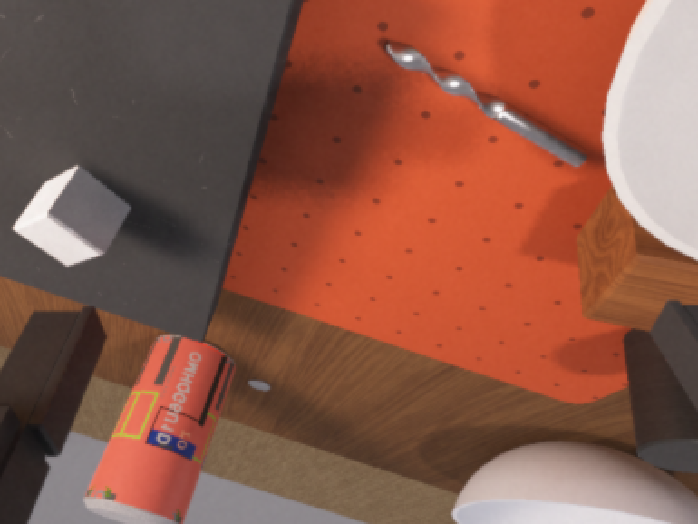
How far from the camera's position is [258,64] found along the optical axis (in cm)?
15.1

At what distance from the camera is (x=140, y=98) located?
0.559ft

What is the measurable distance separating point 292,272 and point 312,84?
12.8 centimetres

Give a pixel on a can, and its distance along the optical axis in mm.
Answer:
[162, 436], 349 mm

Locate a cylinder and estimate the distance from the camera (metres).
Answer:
(666, 414), 0.241 metres

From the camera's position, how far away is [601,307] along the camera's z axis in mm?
196

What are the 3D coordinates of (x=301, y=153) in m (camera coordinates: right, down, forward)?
(-0.019, -0.045, 0.218)

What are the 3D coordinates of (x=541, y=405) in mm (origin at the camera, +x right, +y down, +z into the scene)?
(127, 95, 370)

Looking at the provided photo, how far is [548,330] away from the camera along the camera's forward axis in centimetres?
29.2

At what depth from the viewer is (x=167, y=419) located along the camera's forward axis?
35.5 centimetres

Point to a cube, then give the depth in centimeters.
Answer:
[646, 272], 17.6 centimeters

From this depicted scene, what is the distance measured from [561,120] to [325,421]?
373 millimetres

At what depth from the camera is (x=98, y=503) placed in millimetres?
327

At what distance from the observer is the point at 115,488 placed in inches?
12.93

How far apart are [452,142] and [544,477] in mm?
260

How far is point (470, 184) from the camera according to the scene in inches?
8.45

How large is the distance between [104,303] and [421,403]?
9.31 inches

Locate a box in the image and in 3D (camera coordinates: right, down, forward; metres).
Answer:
(31, 80), at (-0.107, -0.061, 0.172)
